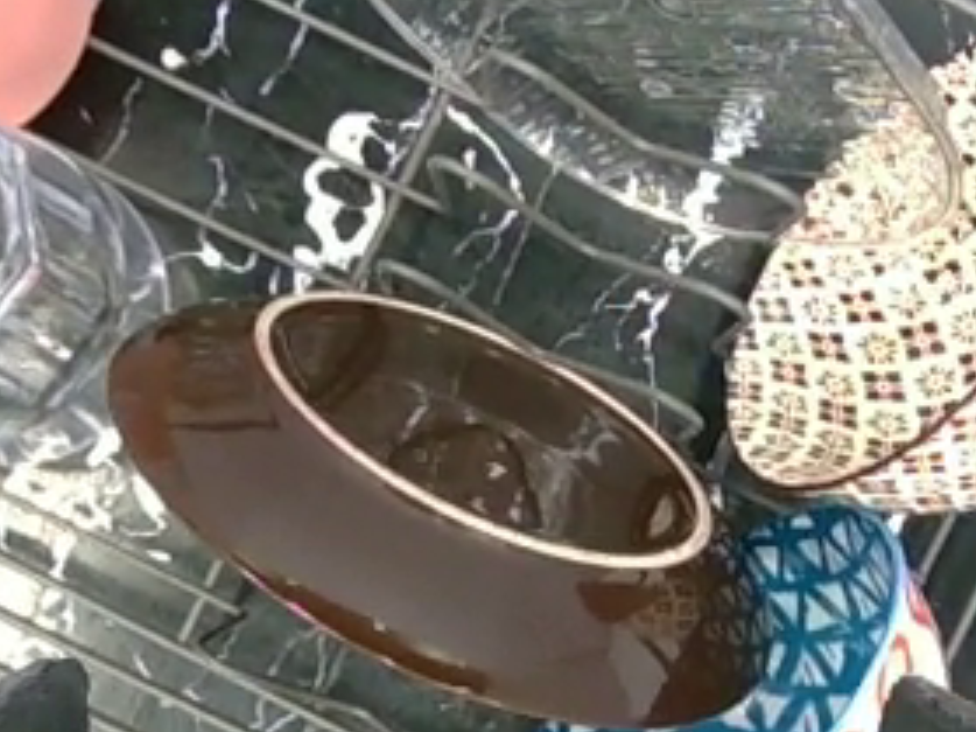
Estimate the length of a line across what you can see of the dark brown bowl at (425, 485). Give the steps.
True size ~ 14.5 cm
Edges: (131, 343), (760, 658)
Size in pixels = sqrt((760 - 131)**2 + (658 - 343)**2) = 703 px
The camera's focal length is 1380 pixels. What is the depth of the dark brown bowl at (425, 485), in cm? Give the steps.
Distance from the camera = focal length * true size / size in pixels = 1380 * 14.5 / 703 = 28.5 cm
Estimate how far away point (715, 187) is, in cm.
38.8
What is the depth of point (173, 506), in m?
0.250
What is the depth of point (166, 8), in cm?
39.1
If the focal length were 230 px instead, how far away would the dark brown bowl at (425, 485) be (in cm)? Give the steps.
Distance from the camera = focal length * true size / size in pixels = 230 * 14.5 / 703 = 4.7 cm
